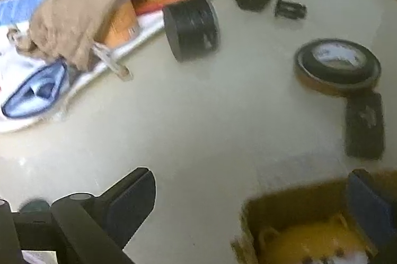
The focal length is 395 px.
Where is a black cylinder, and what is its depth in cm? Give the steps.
Location: (192, 28)
Edges: (184, 1), (200, 59)
Span in pixels = sqrt((200 - 184)^2 + (59 - 1)^2) = 60 px
Actual span ≈ 5.8 cm
Depth = focal length * actual span / span in pixels = 395 * 5.8 / 60 = 38.2 cm
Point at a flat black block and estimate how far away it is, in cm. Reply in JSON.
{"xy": [365, 123], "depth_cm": 33.3}
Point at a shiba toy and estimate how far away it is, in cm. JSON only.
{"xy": [310, 249], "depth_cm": 21.6}
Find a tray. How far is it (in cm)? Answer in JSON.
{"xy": [6, 121], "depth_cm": 29.1}
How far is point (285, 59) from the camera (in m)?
0.41
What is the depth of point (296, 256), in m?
0.21
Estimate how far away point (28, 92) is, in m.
0.29
